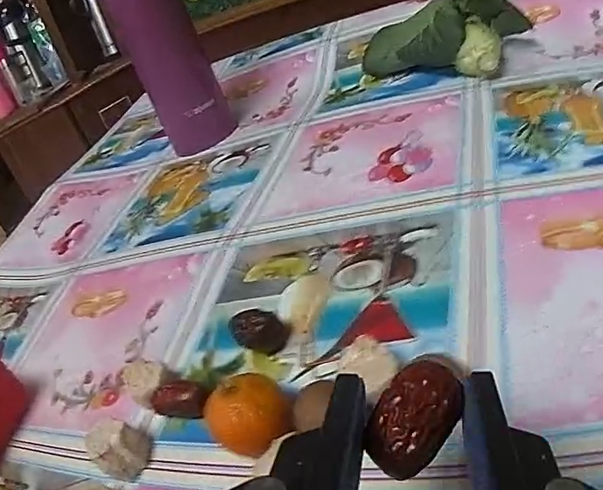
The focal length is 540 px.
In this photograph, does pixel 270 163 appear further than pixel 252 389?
Yes

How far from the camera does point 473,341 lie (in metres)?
0.194

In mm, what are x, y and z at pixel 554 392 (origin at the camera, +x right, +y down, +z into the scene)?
(83, 50, 161)

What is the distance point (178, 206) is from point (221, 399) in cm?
23.6

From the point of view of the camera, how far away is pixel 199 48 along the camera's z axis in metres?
0.446

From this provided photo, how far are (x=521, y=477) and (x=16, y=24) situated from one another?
2.045 m

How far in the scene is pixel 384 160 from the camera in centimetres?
33.2

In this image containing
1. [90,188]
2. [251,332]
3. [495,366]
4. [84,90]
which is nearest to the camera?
[495,366]

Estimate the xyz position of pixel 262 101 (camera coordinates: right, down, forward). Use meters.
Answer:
(-0.041, -0.140, 0.517)

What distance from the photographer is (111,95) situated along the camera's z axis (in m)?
1.490

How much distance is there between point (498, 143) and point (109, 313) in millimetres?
255

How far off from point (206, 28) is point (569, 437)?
138.2 centimetres

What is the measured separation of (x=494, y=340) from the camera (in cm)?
18.9

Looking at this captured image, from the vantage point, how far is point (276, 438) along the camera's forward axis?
0.180 m

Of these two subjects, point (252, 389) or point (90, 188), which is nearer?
point (252, 389)

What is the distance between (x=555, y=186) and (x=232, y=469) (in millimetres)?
199

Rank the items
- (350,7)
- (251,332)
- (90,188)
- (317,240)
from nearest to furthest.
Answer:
(251,332), (317,240), (90,188), (350,7)

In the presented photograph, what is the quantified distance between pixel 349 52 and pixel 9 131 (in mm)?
1476

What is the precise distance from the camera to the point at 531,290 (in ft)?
0.657

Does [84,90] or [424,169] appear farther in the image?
[84,90]

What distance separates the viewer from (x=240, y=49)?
1363 mm

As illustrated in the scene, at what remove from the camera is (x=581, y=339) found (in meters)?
0.172

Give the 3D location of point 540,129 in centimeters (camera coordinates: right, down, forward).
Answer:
(14.1, -7.0, 29.4)
